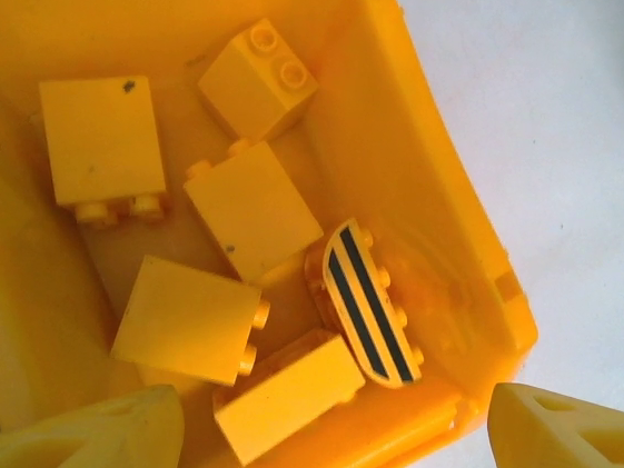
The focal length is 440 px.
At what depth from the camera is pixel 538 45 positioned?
21.9 cm

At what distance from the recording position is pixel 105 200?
13.9cm

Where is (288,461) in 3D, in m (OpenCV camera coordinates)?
(-0.007, 0.073, 0.138)

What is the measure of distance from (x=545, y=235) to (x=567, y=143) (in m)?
0.049

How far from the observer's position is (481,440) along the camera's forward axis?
18.9cm

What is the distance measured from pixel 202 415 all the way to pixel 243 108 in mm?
114

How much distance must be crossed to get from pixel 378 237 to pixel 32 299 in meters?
0.109

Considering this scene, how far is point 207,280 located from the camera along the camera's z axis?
13.8 cm

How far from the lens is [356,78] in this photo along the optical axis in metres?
0.135

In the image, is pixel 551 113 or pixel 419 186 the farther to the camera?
pixel 551 113

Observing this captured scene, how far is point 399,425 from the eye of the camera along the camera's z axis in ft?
0.458

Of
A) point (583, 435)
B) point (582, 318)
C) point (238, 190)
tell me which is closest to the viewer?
point (583, 435)

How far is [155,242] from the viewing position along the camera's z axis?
0.166 m

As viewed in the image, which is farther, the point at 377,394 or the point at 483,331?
the point at 377,394

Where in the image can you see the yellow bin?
(438, 201)

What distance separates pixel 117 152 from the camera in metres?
0.139

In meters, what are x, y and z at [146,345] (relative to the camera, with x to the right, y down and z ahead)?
(-0.050, 0.033, 0.132)

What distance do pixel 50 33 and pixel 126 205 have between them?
5.2 centimetres
